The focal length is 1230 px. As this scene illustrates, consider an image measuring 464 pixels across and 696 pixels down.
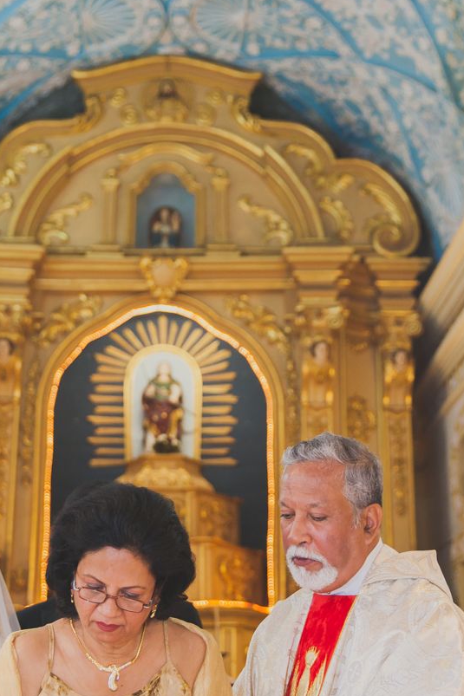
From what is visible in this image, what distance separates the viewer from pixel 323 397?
10.9 m

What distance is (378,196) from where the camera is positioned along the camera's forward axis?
38.4 ft

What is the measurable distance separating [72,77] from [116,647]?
31.8 ft

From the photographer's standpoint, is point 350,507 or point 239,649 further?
point 239,649

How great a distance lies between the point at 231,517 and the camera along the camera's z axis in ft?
34.7

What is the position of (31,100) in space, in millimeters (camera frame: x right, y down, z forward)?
(-1968, -2434, 12058)

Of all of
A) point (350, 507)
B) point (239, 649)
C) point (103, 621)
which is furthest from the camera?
point (239, 649)

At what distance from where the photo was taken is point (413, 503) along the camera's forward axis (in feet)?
35.0

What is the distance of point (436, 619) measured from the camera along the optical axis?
2754 mm

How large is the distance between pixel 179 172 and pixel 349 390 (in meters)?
2.66

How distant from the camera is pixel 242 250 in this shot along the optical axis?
11.5m

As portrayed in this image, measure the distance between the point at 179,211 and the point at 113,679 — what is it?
369 inches

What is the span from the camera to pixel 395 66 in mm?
10794

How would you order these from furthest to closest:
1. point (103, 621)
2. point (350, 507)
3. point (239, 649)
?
point (239, 649) → point (350, 507) → point (103, 621)

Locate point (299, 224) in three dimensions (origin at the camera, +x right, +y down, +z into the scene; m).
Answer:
(0.62, -1.15, 11.49)

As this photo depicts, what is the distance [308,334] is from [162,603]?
27.1 ft

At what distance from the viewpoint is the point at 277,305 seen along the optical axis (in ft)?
37.6

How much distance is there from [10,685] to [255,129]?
377 inches

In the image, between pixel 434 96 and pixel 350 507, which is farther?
pixel 434 96

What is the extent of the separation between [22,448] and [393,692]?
845 cm

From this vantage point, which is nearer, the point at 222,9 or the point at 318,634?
the point at 318,634

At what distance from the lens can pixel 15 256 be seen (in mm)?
11065

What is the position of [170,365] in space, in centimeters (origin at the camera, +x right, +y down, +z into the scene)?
(-57, 16, 1125)
